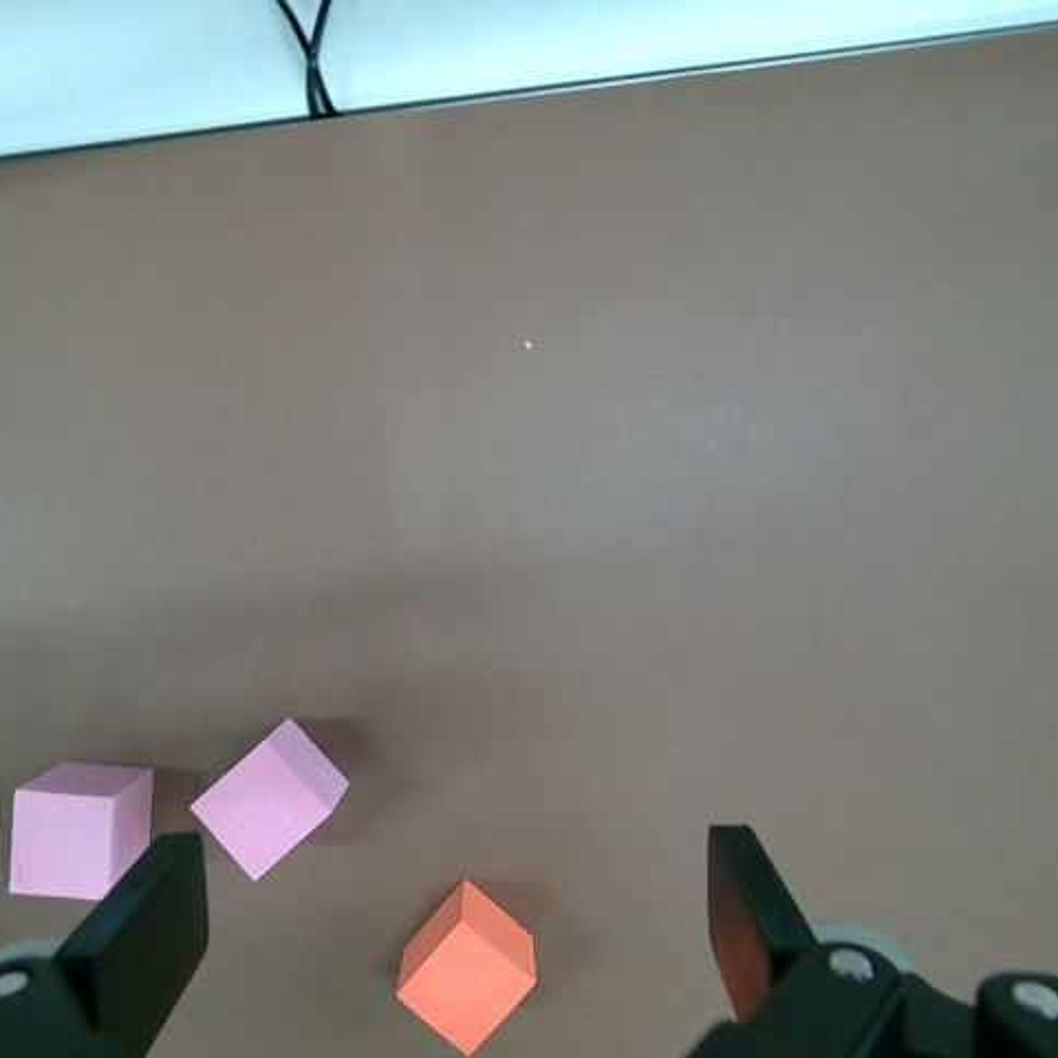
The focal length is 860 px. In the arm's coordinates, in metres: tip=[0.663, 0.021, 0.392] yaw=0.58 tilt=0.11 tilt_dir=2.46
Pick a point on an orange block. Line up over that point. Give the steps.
Orange block: at (466, 981)
Spot straight below the gripper: (513, 617)
Gap right in the image ~ -0.028 m
Gap up in the image ~ -0.211 m
Image right, in the arm's axes = (cos(yaw), sin(yaw)) = (cos(0.58), sin(0.58)) = (0.836, 0.548)
Image up, in the arm's axes = (-sin(yaw), cos(yaw)) = (-0.548, 0.836)
Move = gap right * image right + gap up * image up = -0.028 * (0.836, 0.548) + (-0.211) * (-0.548, 0.836) = (0.092, -0.192) m
New position = tip + move = (0.663, 0.021) + (0.092, -0.192) = (0.755, -0.171) m
Length of the move = sqrt(0.092**2 + (-0.192)**2) = 0.213 m
Already lined up (within 0.02 m)? 0.213 >= 0.02, so no
